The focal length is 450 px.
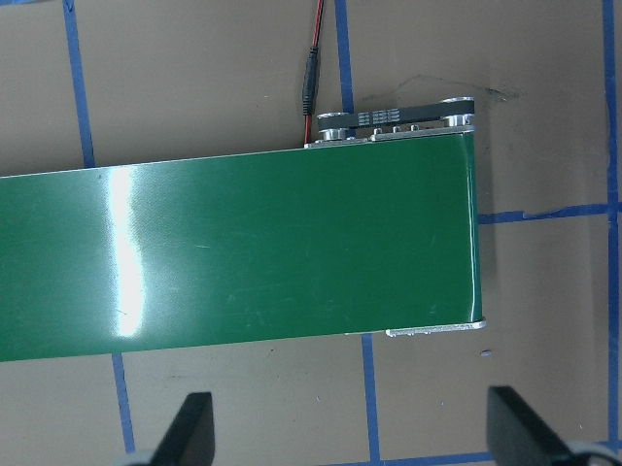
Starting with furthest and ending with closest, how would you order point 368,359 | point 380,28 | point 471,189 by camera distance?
point 368,359 > point 380,28 > point 471,189

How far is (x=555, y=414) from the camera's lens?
44.4 cm

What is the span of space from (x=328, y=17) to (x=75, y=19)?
0.228 metres

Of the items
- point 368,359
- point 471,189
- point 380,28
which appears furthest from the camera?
point 368,359

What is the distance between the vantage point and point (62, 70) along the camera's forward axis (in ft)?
1.337

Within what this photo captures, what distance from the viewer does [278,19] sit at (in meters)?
0.401

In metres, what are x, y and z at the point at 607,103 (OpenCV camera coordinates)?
(0.265, -0.116, 0.407)

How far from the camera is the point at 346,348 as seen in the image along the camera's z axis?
43.6cm

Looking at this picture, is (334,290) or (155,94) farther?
(155,94)

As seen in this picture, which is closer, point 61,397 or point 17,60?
point 17,60

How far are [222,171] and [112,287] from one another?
133 millimetres

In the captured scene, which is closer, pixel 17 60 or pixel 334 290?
pixel 334 290

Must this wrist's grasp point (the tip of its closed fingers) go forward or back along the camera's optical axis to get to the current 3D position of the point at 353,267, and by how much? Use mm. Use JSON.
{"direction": "forward", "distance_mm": 204}

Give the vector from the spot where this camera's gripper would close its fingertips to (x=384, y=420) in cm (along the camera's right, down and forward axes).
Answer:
(5.6, 13.0, 28.6)

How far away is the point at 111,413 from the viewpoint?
0.447m

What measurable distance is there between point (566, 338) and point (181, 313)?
36.1 centimetres

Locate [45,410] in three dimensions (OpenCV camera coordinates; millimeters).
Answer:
(-272, 181, 447)

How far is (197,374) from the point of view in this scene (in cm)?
44.1

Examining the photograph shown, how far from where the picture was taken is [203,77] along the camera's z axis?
1.337 feet

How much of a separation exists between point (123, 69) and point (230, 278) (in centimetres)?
21.7

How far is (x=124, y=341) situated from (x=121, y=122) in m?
0.196

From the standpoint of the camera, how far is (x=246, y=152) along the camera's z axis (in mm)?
414

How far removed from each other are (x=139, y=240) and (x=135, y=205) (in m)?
0.029

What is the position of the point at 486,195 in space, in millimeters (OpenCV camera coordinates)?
(158, -32, 418)

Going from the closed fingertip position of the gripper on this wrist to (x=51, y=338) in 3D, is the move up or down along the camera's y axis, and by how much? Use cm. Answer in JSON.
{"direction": "down", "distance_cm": 3.0}

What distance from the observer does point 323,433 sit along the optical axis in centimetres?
44.8

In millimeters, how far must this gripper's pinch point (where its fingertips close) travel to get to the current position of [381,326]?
211
